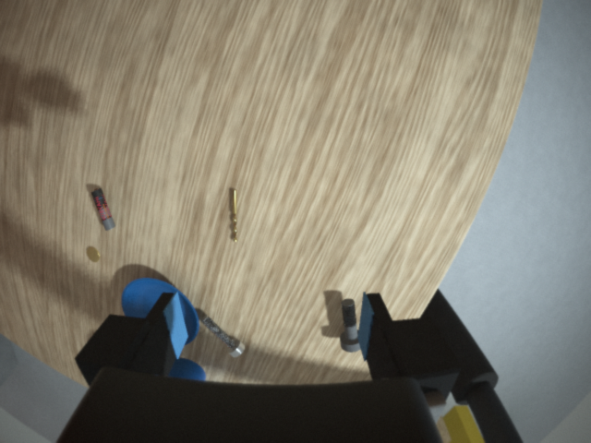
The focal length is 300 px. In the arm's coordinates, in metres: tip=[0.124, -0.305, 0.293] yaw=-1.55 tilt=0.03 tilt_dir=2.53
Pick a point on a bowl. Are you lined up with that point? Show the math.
Bowl: pixel (148, 294)
Where the gripper would land: (286, 192)
Gap right in the picture ≈ -0.184 m
Gap up in the picture ≈ -0.130 m
Picture right, in the arm's axes = (cos(yaw), sin(yaw)) = (cos(-1.55), sin(-1.55)) = (0.021, -1.000)
Picture up, in the arm's axes = (-sin(yaw), cos(yaw)) = (1.000, 0.021)
Move = gap right × picture right + gap up × picture up = -0.184 × (0.021, -1.000) + (-0.130) × (1.000, 0.021) = (-0.134, 0.181) m
New position = tip + move = (0.124, -0.305) + (-0.134, 0.181) = (-0.010, -0.124) m
Length of the move = √((-0.134)² + 0.181²) = 0.225 m
Lined up (within 0.02 m)? 0.225 ≥ 0.02, so no
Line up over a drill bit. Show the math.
Drill bit: pixel (235, 213)
Where the gripper would land: (286, 192)
Gap right in the picture ≈ -0.055 m
Gap up in the picture ≈ -0.021 m
Picture right, in the arm's axes = (cos(yaw), sin(yaw)) = (cos(-1.55), sin(-1.55)) = (0.021, -1.000)
Picture up, in the arm's axes = (-sin(yaw), cos(yaw)) = (1.000, 0.021)
Move = gap right × picture right + gap up × picture up = -0.055 × (0.021, -1.000) + (-0.021) × (1.000, 0.021) = (-0.022, 0.055) m
New position = tip + move = (0.124, -0.305) + (-0.022, 0.055) = (0.102, -0.250) m
Length of the move = √((-0.022)² + 0.055²) = 0.059 m
Lined up before the move (within 0.02 m)? 0.059 ≥ 0.02, so no
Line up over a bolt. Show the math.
Bolt: pixel (350, 327)
Where the gripper would land: (286, 192)
Gap right in the picture ≈ 0.074 m
Gap up in the picture ≈ -0.158 m
Picture right, in the arm's axes = (cos(yaw), sin(yaw)) = (cos(-1.55), sin(-1.55)) = (0.021, -1.000)
Picture up, in the arm's axes = (-sin(yaw), cos(yaw)) = (1.000, 0.021)
Move = gap right × picture right + gap up × picture up = 0.074 × (0.021, -1.000) + (-0.158) × (1.000, 0.021) = (-0.156, -0.077) m
New position = tip + move = (0.124, -0.305) + (-0.156, -0.077) = (-0.032, -0.382) m
Length of the move = √((-0.156)² + (-0.077)²) = 0.174 m
Lined up before the move (within 0.02 m)? 0.174 ≥ 0.02, so no
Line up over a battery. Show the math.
Battery: pixel (102, 209)
Where the gripper would land: (286, 192)
Gap right in the picture ≈ -0.216 m
Gap up in the picture ≈ -0.011 m
Picture right, in the arm's axes = (cos(yaw), sin(yaw)) = (cos(-1.55), sin(-1.55)) = (0.021, -1.000)
Picture up, in the arm's axes = (-sin(yaw), cos(yaw)) = (1.000, 0.021)
Move = gap right × picture right + gap up × picture up = -0.216 × (0.021, -1.000) + (-0.011) × (1.000, 0.021) = (-0.016, 0.216) m
New position = tip + move = (0.124, -0.305) + (-0.016, 0.216) = (0.108, -0.089) m
Length of the move = √((-0.016)² + 0.216²) = 0.217 m
Lined up before the move (within 0.02 m)? 0.217 ≥ 0.02, so no
